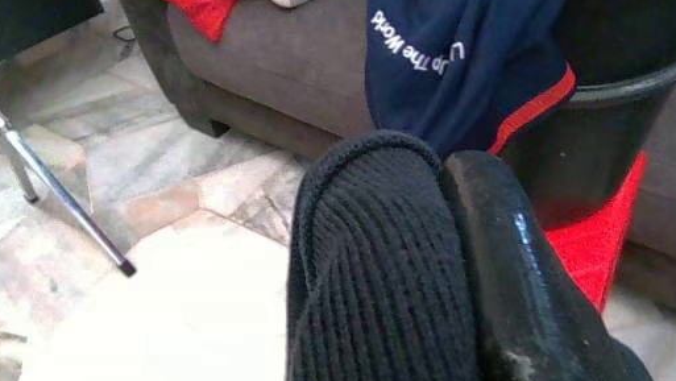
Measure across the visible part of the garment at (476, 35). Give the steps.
Actual size ≈ 12.7 cm
Edges: (366, 27), (553, 41)
Apparent size = √((553 - 366)² + (41 - 27)²) = 188 px
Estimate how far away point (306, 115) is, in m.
1.025
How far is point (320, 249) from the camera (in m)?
0.073
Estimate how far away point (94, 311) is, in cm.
104.6
